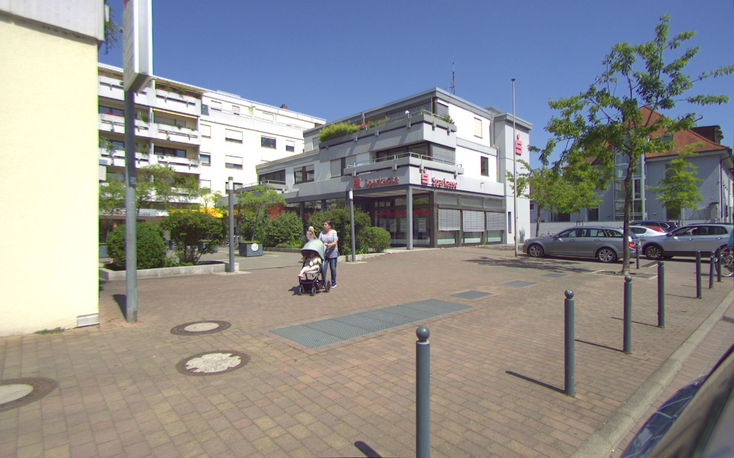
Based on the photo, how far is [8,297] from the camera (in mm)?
4713

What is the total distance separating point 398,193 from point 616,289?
51.2 ft

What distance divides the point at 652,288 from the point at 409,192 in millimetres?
12615

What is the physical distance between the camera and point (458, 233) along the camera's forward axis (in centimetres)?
2381

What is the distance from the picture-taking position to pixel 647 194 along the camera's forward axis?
3248 centimetres

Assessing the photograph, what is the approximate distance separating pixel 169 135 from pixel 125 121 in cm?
3250

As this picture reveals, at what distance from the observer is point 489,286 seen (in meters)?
9.16

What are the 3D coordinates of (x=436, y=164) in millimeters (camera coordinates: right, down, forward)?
(4334, -3365, 22015)

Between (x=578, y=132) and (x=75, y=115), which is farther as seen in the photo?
(x=578, y=132)

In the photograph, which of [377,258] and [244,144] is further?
[244,144]

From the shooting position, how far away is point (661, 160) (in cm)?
3282

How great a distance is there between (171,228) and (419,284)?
7789 mm

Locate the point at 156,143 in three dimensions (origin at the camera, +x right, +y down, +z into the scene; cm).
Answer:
(-1889, -719, 3493)

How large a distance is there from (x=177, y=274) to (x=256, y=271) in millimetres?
2389

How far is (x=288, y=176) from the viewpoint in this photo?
3243cm

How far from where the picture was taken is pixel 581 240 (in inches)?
626

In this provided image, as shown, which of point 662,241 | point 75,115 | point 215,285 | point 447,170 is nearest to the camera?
point 75,115

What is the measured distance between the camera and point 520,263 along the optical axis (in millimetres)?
14221

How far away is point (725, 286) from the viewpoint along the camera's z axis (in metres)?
9.47

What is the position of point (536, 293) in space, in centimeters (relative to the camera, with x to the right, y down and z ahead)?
(382, 145, 832)

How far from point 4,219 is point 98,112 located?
5.72 ft

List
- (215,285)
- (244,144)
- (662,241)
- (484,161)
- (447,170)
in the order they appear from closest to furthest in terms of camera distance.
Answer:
(215,285)
(662,241)
(447,170)
(484,161)
(244,144)

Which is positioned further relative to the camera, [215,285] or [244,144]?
[244,144]
